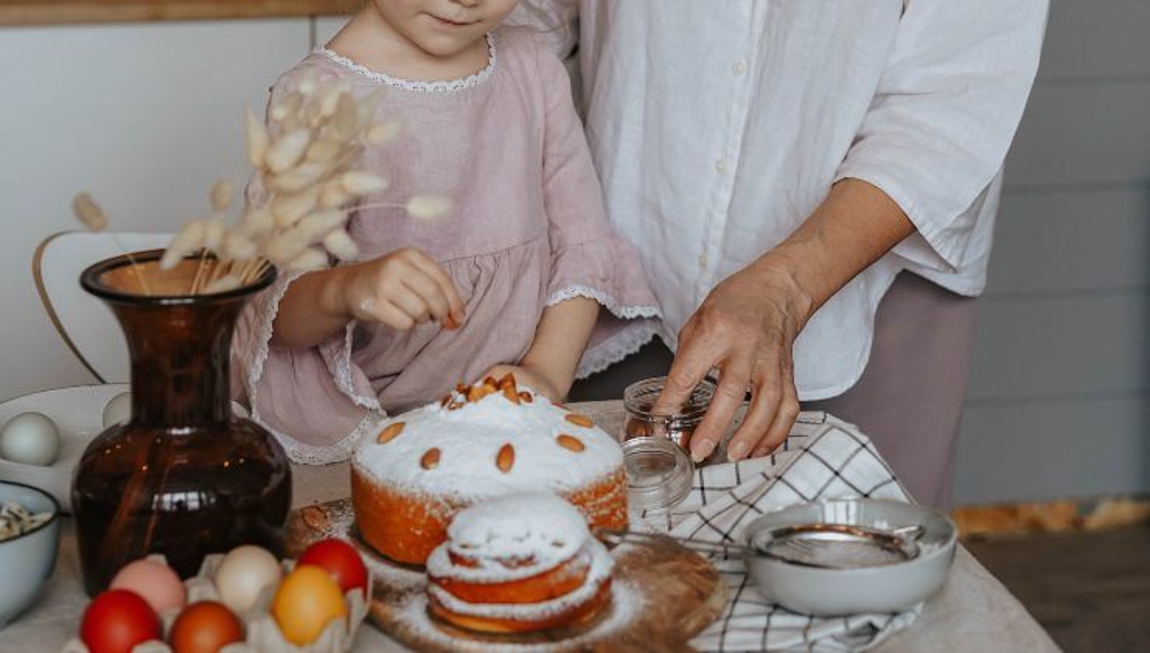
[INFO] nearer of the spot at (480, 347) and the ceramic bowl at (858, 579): the ceramic bowl at (858, 579)
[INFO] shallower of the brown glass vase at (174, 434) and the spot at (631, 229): the brown glass vase at (174, 434)
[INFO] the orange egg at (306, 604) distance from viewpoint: 5.1 feet
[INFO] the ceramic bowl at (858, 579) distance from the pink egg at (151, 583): 1.5 feet
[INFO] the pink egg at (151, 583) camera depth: 5.2 feet
